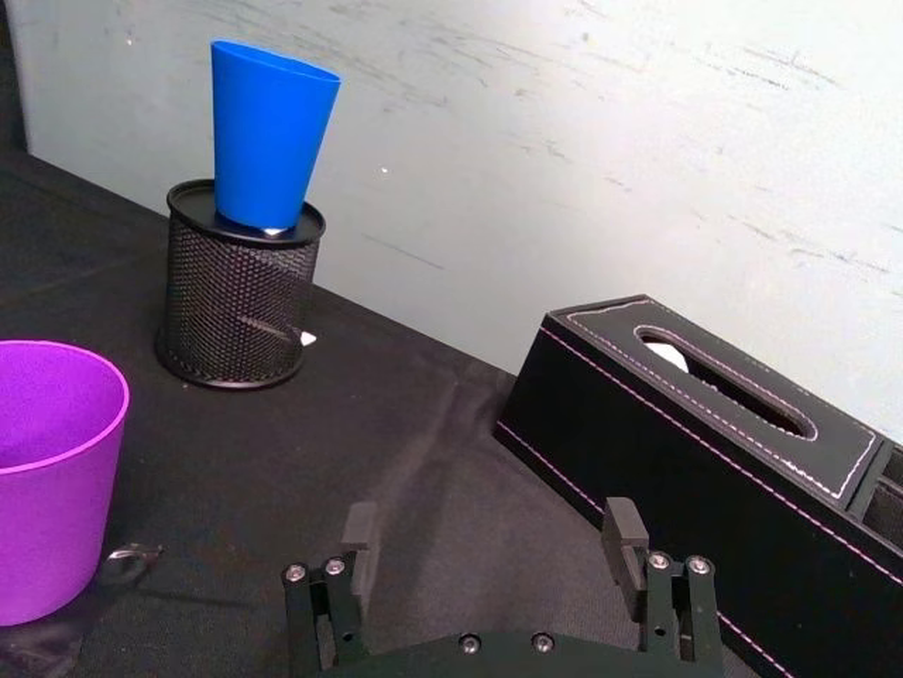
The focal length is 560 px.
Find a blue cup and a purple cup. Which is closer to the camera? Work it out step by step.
Blue cup: pixel (274, 99), depth ≈ 25.9 cm
Purple cup: pixel (64, 396), depth ≈ 20.0 cm
Comparison: 20.0 < 25.9
Closer: purple cup
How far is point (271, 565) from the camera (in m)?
0.237
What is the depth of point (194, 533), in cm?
23.9
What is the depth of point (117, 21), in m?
0.754
